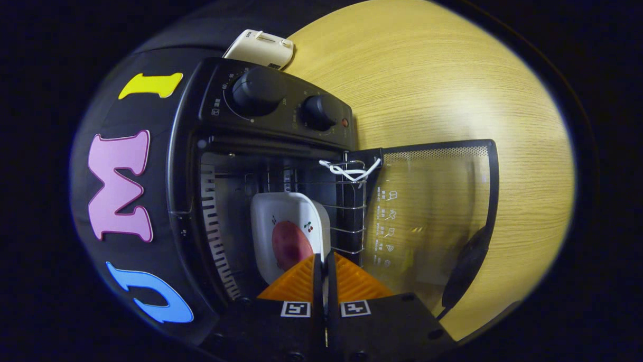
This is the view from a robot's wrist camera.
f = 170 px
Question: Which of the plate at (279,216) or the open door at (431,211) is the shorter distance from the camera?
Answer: open door

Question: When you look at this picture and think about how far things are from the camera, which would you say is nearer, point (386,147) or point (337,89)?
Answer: point (386,147)

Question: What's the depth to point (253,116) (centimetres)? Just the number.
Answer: 9.9

